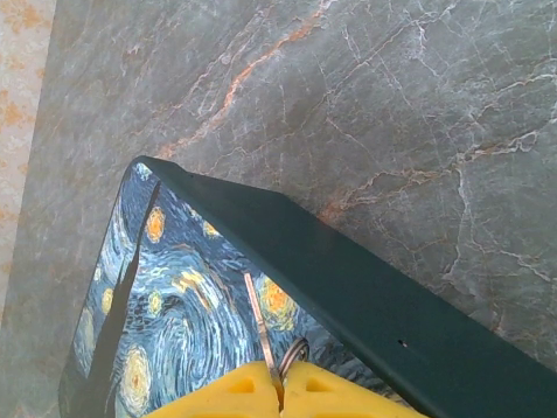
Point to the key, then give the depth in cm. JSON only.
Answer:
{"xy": [257, 317], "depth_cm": 11.5}

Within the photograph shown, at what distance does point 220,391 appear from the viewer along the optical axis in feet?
0.255

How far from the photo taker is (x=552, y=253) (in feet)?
0.445

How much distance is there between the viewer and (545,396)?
4.40 inches

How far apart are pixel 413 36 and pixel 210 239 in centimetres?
11.9

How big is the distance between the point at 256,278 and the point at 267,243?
0.017 meters

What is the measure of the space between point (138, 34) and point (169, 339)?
326 mm

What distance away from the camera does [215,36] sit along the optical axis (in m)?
0.299

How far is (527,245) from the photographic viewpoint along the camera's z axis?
0.141 metres

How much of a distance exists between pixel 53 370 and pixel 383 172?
394mm

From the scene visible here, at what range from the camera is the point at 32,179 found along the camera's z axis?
57.8 centimetres

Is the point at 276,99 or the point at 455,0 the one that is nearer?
the point at 455,0

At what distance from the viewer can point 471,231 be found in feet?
0.509

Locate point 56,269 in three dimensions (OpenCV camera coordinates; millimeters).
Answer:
(-225, 61, 462)

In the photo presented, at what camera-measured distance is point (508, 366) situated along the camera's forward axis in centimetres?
12.0

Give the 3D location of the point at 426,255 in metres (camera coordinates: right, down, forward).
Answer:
(0.054, 0.017, 0.166)

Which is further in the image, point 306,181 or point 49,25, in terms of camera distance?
point 49,25

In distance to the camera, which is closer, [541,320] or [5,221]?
[541,320]
